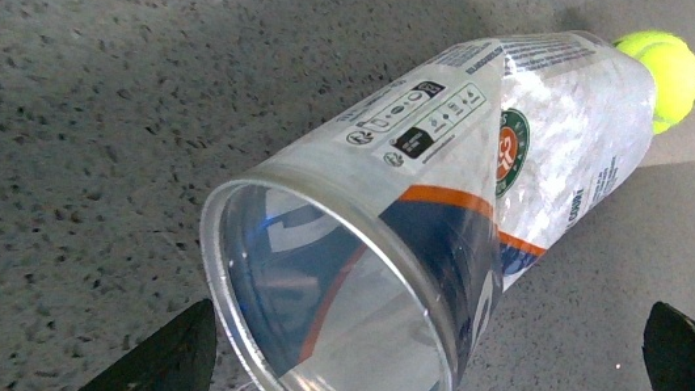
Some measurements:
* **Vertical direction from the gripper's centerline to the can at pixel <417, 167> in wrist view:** up
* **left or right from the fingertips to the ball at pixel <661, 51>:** right
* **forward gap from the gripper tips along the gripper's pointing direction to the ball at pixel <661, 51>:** 244mm
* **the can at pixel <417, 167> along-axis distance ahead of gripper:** 26mm
